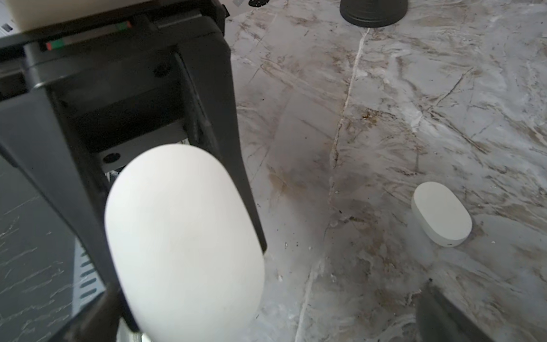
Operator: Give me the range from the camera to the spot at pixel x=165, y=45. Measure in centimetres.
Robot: 11.7 cm.
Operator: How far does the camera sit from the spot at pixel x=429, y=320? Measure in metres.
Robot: 0.094 m.
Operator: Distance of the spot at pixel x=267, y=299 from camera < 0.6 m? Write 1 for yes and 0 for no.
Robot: 1
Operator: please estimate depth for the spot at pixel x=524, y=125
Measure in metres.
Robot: 0.387 m.
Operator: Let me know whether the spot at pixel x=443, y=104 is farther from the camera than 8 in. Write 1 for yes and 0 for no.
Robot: 1
